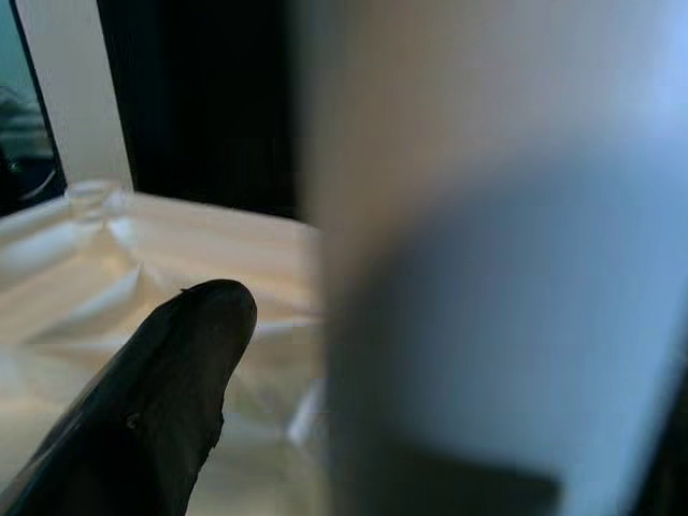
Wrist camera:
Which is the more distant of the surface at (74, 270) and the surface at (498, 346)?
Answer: the surface at (74, 270)
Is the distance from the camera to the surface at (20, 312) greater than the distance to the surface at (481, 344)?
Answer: yep
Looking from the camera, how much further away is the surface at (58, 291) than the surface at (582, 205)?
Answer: 30.9 cm
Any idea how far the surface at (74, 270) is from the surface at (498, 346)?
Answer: 40.8 cm
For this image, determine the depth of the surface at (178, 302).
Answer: 8.4 cm
